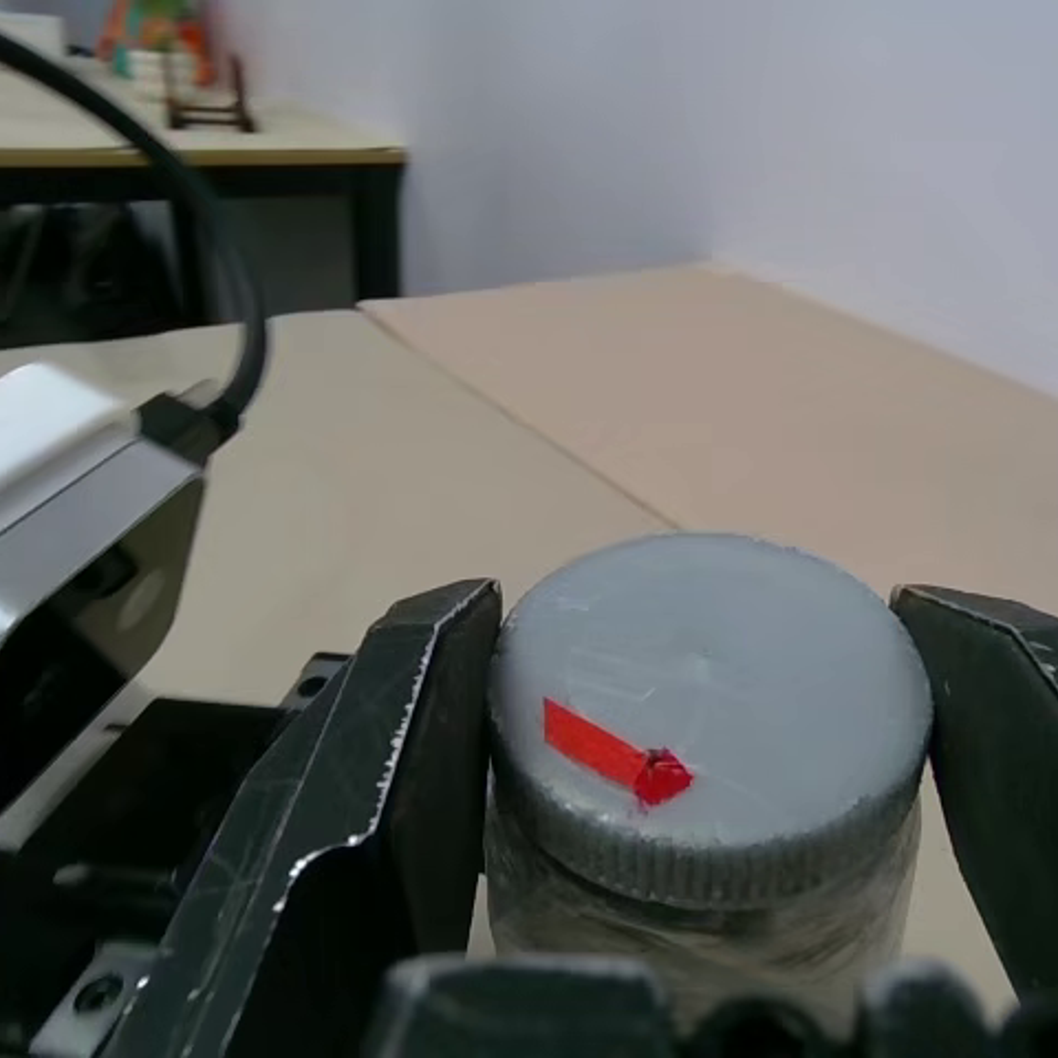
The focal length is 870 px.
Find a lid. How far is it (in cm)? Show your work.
Location: (708, 684)
Endpoints: (492, 720), (929, 720)
Size in the image = 929 − 492 = 437 px
Physical size ≈ 4.3 cm
Distance from the camera = focal length × physical size ÷ size in the image = 870 × 4.3 ÷ 437 = 8.6 cm
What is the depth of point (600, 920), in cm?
7.9
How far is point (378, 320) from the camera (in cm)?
66.4
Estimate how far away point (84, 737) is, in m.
0.137
